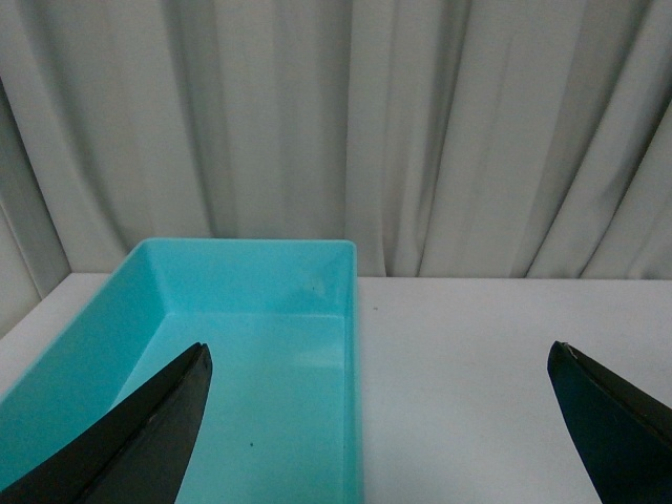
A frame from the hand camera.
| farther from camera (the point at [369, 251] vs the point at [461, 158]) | The point at [369, 251] |
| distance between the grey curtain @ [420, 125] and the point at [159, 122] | 28.6cm |
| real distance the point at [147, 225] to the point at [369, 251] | 29.2cm |
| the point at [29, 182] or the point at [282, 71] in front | The point at [282, 71] |
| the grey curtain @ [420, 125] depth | 45.7cm |
